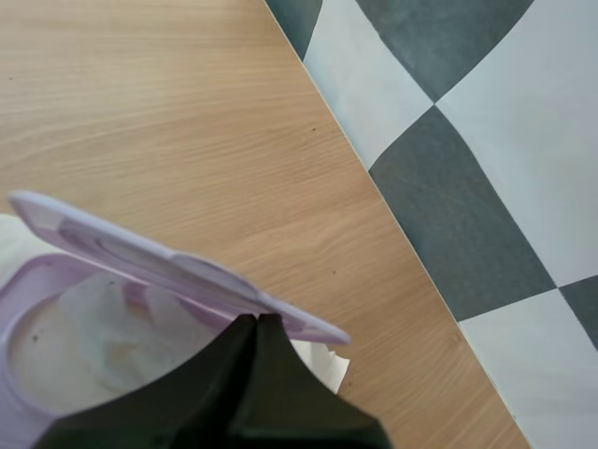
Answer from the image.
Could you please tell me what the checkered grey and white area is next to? It is next to the light wooden surface.
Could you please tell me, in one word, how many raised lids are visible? One
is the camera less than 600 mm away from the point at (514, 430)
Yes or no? yes
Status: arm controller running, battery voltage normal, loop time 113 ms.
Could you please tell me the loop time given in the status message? 113 ms
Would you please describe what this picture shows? A dark gripper is next to a pale purple plastic lid that is raised over an opening with white material inside, on a light wooden surface beside a grey and white checkered area.
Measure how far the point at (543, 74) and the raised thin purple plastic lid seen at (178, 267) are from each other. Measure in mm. 221 mm or so.
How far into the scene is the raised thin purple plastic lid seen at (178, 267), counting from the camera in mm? The raised thin purple plastic lid seen at (178, 267) sits about 104 mm away.
